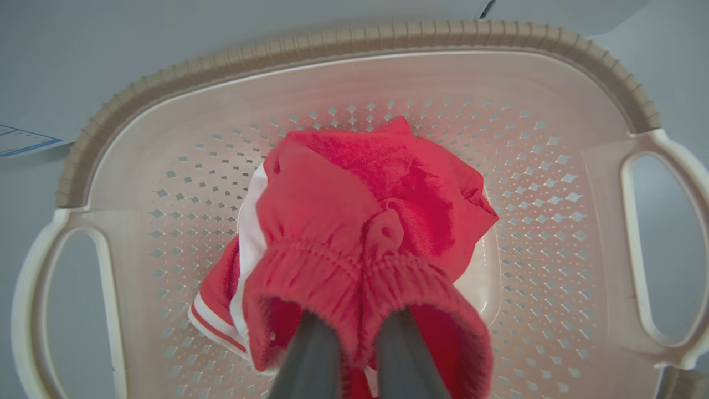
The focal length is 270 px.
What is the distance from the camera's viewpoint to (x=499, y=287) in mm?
241

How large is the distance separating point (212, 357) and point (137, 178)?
13.0 cm

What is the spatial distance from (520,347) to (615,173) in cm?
14.3

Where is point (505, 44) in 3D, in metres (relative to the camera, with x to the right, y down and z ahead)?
(0.069, -0.077, 0.120)

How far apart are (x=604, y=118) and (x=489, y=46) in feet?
0.230

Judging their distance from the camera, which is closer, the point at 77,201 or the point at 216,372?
the point at 77,201

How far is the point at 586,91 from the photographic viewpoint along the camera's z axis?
127 mm

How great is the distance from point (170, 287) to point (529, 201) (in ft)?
0.839

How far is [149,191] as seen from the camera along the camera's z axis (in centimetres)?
15.3

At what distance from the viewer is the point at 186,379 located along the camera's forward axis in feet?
0.553

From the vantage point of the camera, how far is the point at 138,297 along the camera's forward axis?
148 millimetres

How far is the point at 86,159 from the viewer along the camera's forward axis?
0.386 feet

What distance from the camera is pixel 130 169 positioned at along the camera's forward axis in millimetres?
137

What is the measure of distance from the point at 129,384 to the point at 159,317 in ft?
0.122

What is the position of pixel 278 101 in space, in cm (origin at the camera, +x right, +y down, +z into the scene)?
(-4.1, -6.0, 14.6)

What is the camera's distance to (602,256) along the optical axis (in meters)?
0.150

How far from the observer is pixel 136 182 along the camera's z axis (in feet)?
0.471

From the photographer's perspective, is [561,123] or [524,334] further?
[524,334]

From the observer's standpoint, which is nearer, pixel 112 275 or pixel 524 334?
pixel 112 275

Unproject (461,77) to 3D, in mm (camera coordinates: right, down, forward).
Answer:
(57, -72, 142)

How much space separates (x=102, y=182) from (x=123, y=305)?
2.55 inches
